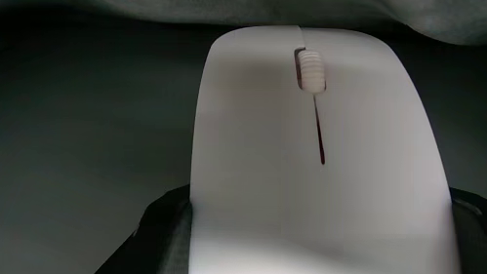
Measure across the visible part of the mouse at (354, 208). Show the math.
Physical size ≈ 5.6 cm
Opposite edges: (193, 208), (450, 208)
Size in the image = 450 − 193 = 257 px
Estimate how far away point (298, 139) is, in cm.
8.9
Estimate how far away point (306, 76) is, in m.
0.100
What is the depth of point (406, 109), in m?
0.097
